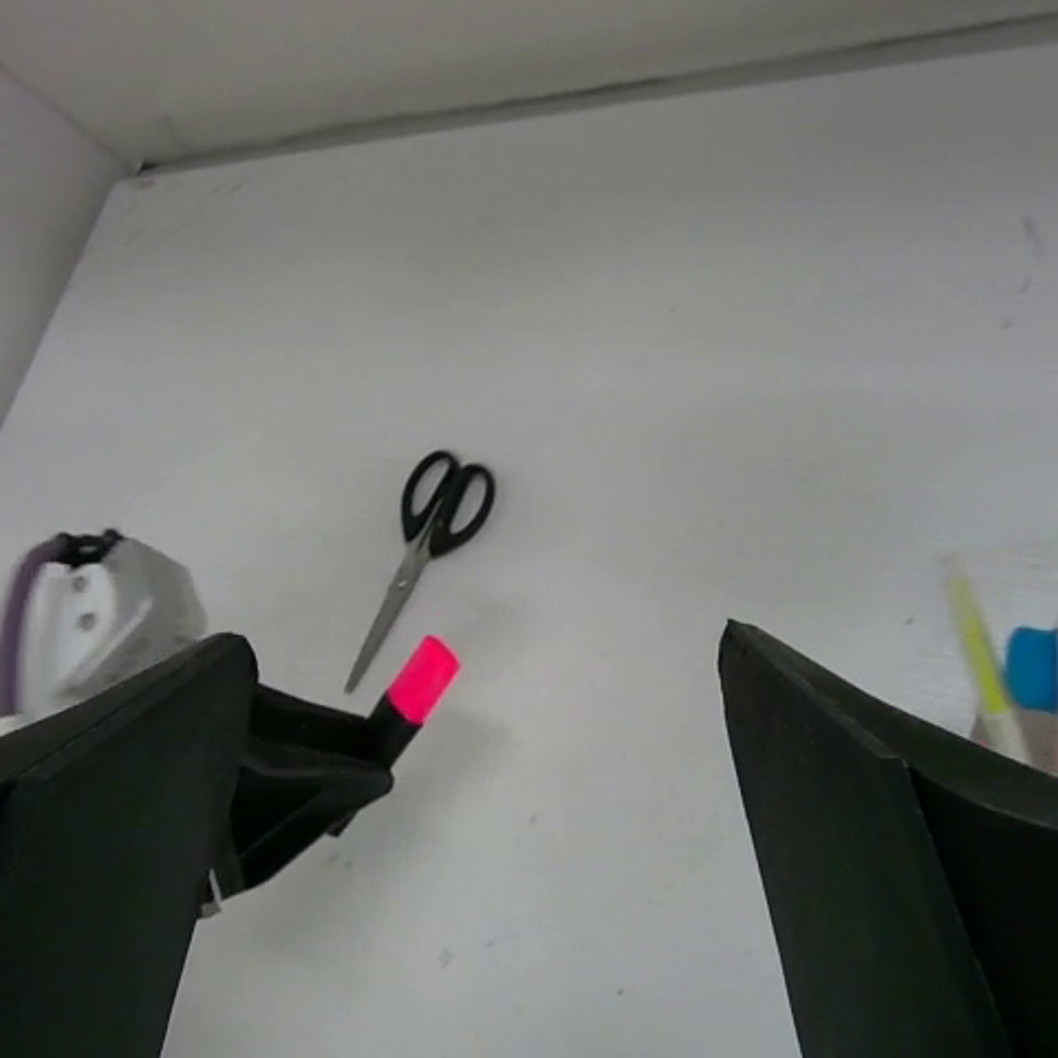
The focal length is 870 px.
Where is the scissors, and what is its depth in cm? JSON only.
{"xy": [430, 534], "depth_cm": 52.5}
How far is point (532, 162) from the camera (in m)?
0.607
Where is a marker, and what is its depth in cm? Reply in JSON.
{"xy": [411, 699], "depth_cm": 37.9}
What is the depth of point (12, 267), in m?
0.851
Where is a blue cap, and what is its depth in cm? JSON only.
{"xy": [1032, 649], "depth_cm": 26.9}
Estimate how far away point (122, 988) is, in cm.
9.9
